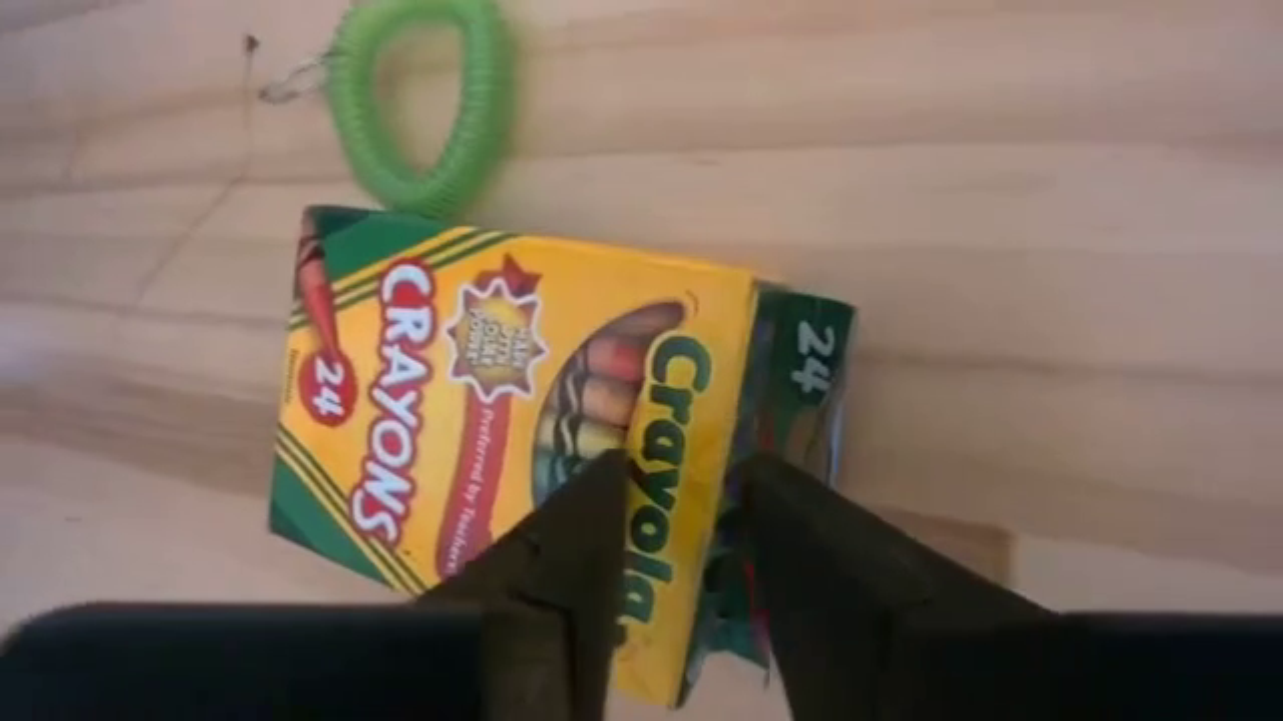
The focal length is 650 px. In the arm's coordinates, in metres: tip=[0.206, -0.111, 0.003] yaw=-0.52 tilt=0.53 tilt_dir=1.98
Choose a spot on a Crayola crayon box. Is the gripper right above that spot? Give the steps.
Crayola crayon box: pixel (542, 441)
Spot straight below the gripper: (699, 475)
Gap right in the image ≈ -0.021 m
Gap up in the image ≈ 0.006 m
Image right, in the arm's axes = (cos(yaw), sin(yaw)) = (cos(-0.52), sin(-0.52)) = (0.868, -0.497)
Image up, in the arm's axes = (-sin(yaw), cos(yaw)) = (0.497, 0.868)
Move = gap right * image right + gap up * image up = -0.021 * (0.868, -0.497) + 0.006 * (0.497, 0.868) = (-0.015, 0.016) m
New position = tip + move = (0.206, -0.111) + (-0.015, 0.016) = (0.191, -0.095) m
Distance to move = sqrt((-0.015)^2 + 0.016^2) = 0.022 m
Lined up (within 0.02 m)? 0.022 >= 0.02, so no
